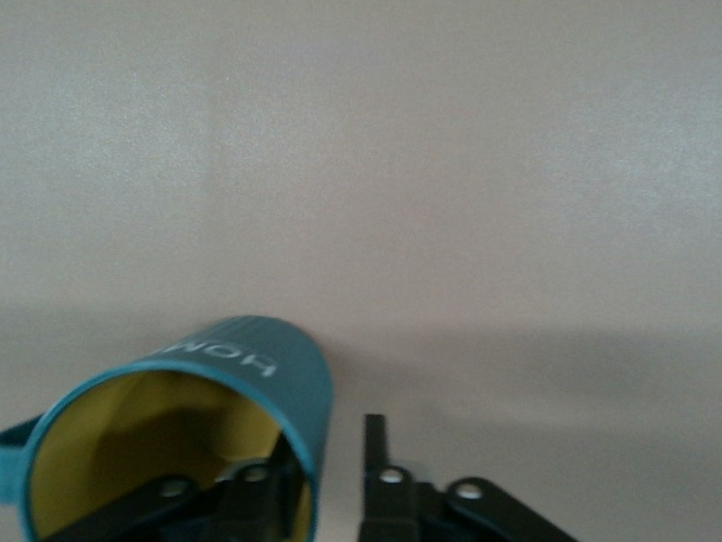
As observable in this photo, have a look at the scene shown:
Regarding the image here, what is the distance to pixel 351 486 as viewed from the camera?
0.734 ft

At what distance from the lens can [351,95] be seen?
211mm

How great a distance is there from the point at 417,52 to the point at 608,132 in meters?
0.094

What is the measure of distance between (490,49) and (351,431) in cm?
19.0

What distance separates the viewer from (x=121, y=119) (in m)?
0.216

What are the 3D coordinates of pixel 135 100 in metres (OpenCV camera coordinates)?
(-0.105, -0.080, 0.215)

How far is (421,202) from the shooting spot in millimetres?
213

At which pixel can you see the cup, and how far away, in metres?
(183, 435), 0.218 metres

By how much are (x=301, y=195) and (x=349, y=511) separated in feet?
0.513

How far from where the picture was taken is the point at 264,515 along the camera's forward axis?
102 mm

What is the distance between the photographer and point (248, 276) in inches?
8.61

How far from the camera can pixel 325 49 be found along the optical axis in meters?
0.210

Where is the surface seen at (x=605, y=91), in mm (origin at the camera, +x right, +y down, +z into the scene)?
(111, -81, 206)

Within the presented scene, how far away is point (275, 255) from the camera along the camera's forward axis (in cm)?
21.7

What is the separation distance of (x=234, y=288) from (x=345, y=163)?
0.260 ft
